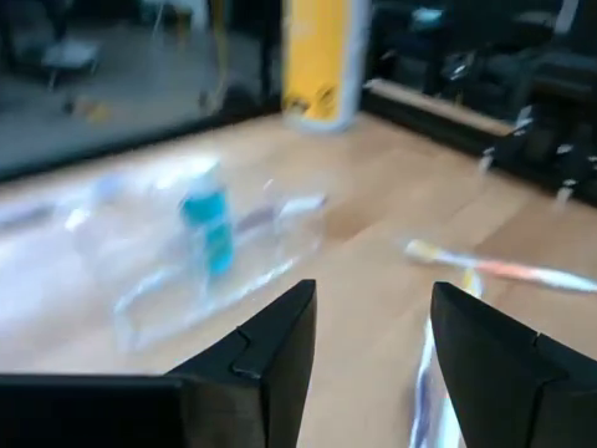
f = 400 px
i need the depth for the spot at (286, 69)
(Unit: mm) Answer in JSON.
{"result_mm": 588}
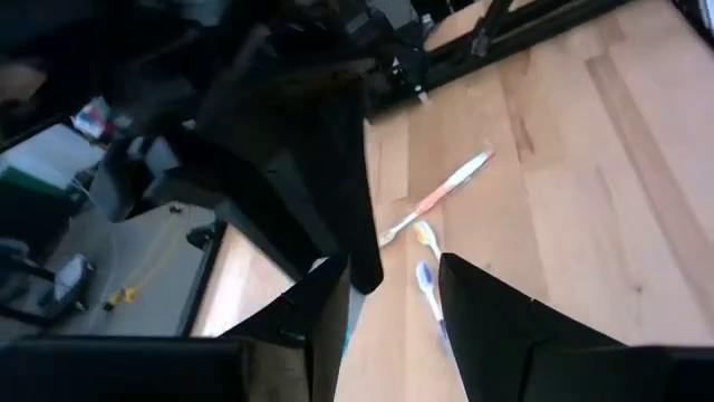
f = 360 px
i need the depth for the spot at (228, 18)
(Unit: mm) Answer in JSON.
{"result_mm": 101}
